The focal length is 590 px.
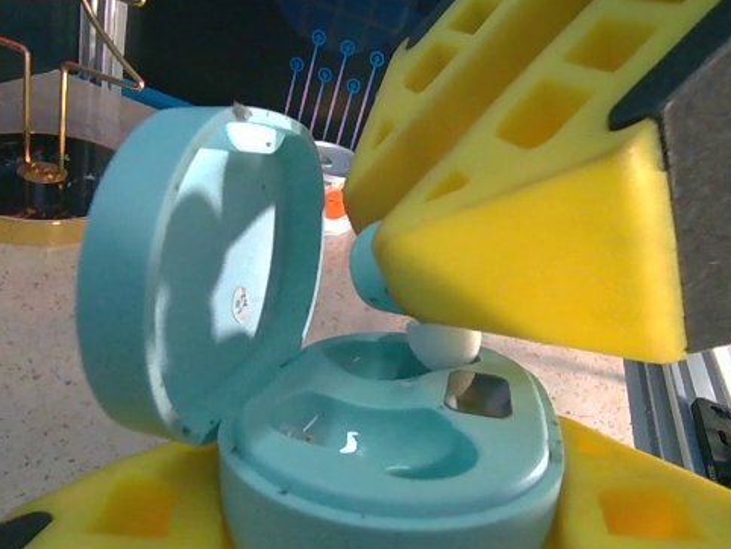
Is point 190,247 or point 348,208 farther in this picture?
point 348,208

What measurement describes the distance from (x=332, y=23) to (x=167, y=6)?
0.215 meters

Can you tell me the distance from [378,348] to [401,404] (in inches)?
0.69

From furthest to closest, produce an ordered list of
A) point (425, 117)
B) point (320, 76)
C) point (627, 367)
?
point (320, 76) → point (627, 367) → point (425, 117)

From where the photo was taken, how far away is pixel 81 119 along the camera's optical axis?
624mm

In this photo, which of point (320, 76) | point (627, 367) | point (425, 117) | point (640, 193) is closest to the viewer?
point (640, 193)

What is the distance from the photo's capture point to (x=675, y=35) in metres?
0.060

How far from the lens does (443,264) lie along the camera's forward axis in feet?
0.249

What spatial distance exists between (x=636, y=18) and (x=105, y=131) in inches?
25.15

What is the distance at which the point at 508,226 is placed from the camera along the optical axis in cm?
6.8

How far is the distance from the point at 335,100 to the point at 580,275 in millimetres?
664

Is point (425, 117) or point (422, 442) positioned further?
point (425, 117)

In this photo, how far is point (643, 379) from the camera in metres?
0.536

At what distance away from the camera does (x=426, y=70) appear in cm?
10.1

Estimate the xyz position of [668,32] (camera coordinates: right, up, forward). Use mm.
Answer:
(33, 26, 61)

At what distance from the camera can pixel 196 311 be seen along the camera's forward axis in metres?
0.079

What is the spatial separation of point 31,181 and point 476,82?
47.7cm

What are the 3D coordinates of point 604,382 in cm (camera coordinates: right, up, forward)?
(19.9, -9.0, 48.9)

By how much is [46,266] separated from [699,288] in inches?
17.64

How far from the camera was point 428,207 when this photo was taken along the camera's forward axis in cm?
7.5

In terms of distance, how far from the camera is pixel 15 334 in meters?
0.370

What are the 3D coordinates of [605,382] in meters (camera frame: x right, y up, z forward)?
(0.201, -0.090, 0.490)

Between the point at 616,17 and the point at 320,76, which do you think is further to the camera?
the point at 320,76
